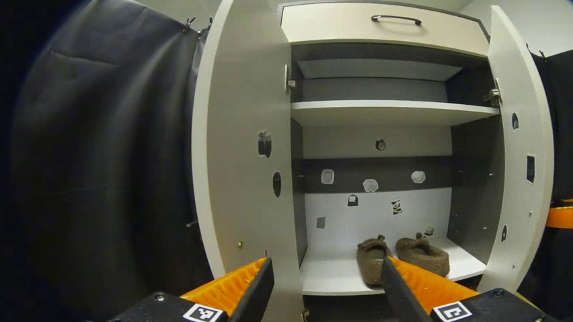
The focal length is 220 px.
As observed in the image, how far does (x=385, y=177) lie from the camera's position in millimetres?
604

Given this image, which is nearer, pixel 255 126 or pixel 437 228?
pixel 255 126

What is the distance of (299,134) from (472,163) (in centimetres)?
50.3

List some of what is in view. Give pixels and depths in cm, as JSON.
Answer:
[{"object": "shoe cabinet", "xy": [380, 117], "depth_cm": 48.3}]

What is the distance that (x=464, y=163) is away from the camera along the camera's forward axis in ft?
1.514

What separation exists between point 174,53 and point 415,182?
1.013m

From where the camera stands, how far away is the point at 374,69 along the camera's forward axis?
0.540m

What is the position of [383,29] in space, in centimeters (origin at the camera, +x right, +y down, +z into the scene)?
(19.7, -33.9, 36.0)

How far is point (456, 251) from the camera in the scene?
16.55 inches

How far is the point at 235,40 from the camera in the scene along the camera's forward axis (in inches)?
7.12

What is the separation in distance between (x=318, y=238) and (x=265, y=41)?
631 millimetres

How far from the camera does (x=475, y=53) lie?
0.293 meters

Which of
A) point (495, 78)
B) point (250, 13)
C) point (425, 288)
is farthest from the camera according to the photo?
point (495, 78)

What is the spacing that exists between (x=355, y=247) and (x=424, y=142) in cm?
43.6

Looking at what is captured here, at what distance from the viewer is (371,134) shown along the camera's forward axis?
61.8 cm

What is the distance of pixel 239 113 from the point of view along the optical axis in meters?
0.205

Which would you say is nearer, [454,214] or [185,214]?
[454,214]

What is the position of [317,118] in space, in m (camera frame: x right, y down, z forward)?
(0.074, -0.121, 0.523)
